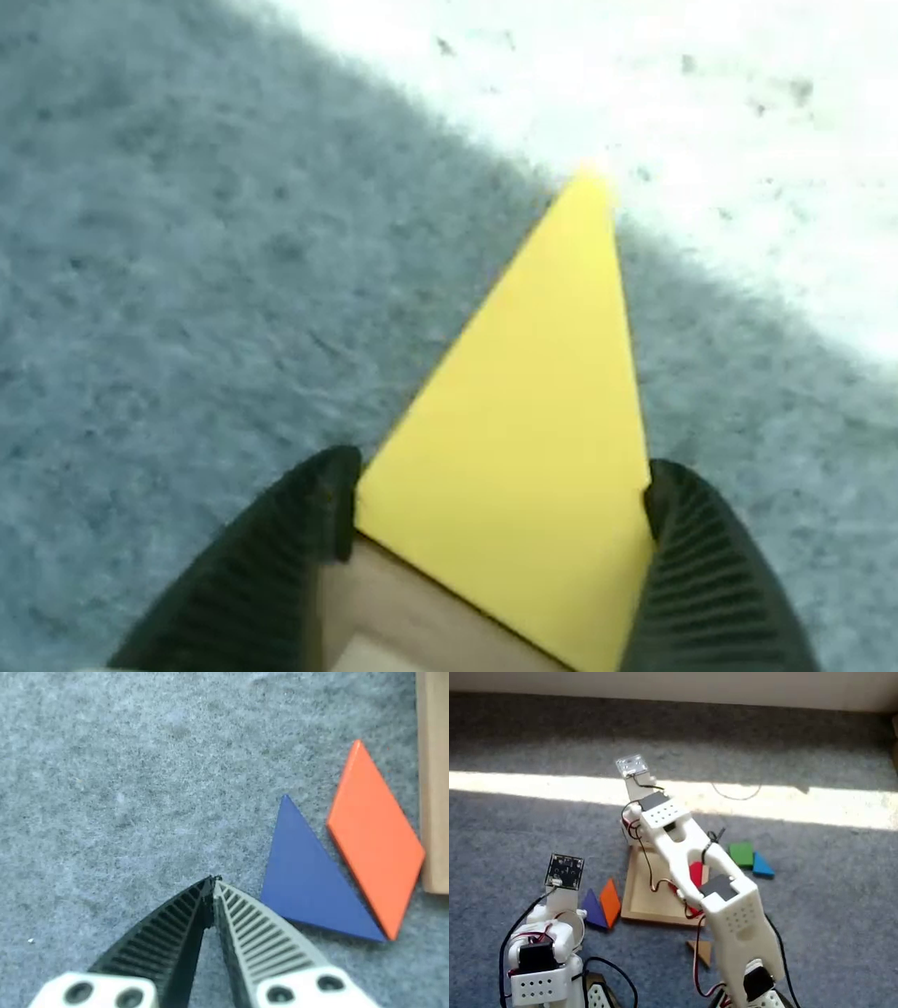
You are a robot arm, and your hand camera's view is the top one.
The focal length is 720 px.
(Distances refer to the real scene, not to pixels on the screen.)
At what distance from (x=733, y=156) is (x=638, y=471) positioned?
0.164 ft

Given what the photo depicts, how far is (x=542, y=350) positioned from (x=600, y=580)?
3.6 centimetres

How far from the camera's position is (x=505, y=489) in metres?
0.110

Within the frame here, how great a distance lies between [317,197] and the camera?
11.3 cm

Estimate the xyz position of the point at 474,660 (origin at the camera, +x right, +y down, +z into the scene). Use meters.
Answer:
(0.004, 0.049, 0.110)

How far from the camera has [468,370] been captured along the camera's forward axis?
111 millimetres

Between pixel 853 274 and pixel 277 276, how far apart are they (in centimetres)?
9.0

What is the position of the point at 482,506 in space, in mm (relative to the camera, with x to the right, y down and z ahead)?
(5, 26, 111)

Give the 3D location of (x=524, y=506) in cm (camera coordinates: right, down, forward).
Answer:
(1.2, 2.6, 11.0)

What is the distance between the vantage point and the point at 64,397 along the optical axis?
0.122 meters

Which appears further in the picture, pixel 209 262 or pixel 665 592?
pixel 209 262

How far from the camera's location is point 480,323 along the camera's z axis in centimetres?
11.2

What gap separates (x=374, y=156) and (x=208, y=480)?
0.060 meters

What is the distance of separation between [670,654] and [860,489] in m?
0.053

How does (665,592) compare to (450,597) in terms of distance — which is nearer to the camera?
(665,592)

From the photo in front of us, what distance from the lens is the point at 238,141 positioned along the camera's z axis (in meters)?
0.113

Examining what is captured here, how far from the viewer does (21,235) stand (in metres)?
0.118

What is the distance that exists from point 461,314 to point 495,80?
36 millimetres

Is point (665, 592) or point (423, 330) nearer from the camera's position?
point (665, 592)

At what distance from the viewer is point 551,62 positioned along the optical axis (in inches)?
4.26

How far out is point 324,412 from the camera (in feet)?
0.388
